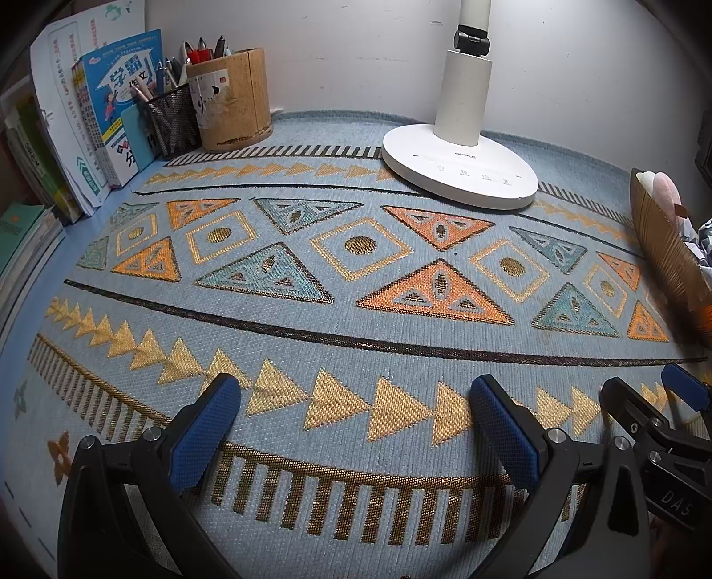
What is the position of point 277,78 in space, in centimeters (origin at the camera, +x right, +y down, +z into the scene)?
(-9.8, -28.4, 26.0)

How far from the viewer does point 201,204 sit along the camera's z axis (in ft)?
0.66

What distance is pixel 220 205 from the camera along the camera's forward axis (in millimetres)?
195

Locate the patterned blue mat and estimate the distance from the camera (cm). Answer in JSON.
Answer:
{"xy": [356, 276], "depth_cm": 15.0}

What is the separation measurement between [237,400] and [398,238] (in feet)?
0.42

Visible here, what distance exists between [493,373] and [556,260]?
0.12 metres

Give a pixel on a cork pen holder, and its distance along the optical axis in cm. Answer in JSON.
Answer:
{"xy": [232, 98], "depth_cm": 21.4}

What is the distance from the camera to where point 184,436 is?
0.06m

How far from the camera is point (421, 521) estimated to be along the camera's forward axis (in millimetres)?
78

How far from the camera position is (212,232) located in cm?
17.6

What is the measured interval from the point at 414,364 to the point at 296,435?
0.06 metres

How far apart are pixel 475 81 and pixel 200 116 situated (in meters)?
0.29

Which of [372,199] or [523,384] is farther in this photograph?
[372,199]

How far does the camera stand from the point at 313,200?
0.19 metres

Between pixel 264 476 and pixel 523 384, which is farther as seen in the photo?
pixel 523 384

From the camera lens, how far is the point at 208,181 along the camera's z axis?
0.732 ft

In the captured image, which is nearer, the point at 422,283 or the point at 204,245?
the point at 422,283

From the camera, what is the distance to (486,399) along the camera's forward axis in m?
0.09

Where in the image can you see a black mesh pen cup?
(174, 120)

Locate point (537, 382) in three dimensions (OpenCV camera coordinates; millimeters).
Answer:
(93, 43, 111)
